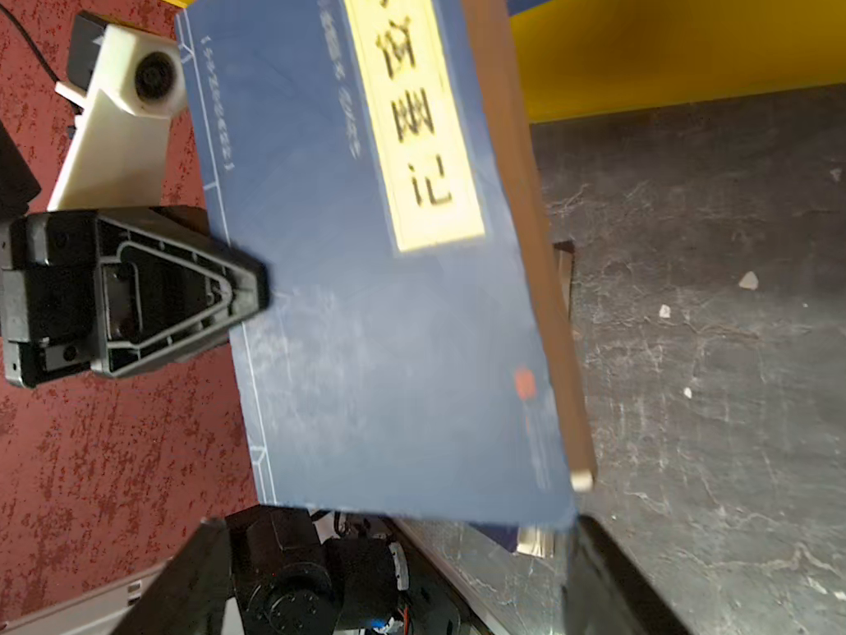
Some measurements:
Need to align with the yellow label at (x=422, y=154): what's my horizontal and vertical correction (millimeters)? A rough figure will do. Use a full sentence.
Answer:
The horizontal and vertical correction to target the yellow label is 12 mm to the right and 37 mm up.
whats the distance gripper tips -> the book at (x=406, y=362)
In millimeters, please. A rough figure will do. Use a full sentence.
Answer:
From the end effector fingertips to the book at (x=406, y=362) it is 76 mm.
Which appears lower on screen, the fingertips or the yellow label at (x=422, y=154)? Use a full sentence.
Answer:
The fingertips are lower in the shot.
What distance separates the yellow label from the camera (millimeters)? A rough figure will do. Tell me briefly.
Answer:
The camera depth at the yellow label is 156 mm.
